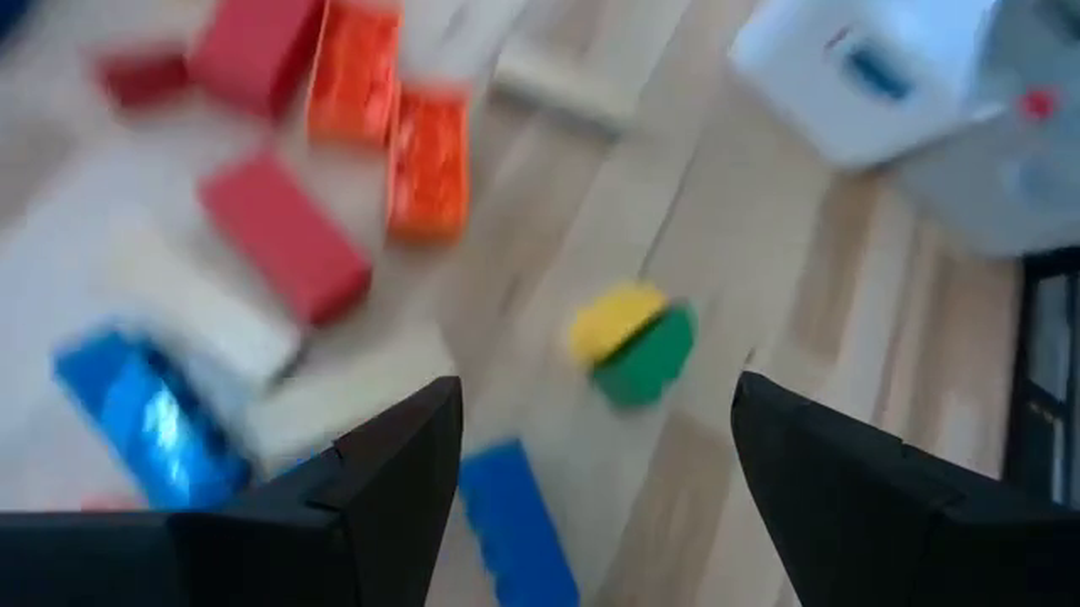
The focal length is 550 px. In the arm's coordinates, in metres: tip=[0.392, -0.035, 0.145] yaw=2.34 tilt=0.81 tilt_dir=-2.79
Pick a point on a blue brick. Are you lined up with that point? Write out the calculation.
Blue brick: pixel (513, 516)
Going straight down, the gripper lands at: (445, 465)
Error right in the picture ~ 0.019 m
Error up in the picture ~ -0.020 m
Picture right, in the arm's axes = (cos(yaw), sin(yaw)) = (cos(2.34), sin(2.34)) = (-0.696, 0.718)
Picture up, in the arm's axes = (-sin(yaw), cos(yaw)) = (-0.718, -0.696)
Move = error right * picture right + error up * picture up = 0.019 * (-0.696, 0.718) + (-0.020) * (-0.718, -0.696) = (0.001, 0.028) m
Target = tip + move = (0.392, -0.035) + (0.001, 0.028) = (0.393, -0.007) m
Distance to move = sqrt(0.001**2 + 0.028**2) = 0.028 m
Lined up (within 0.02 m)? 0.028 >= 0.02, so no
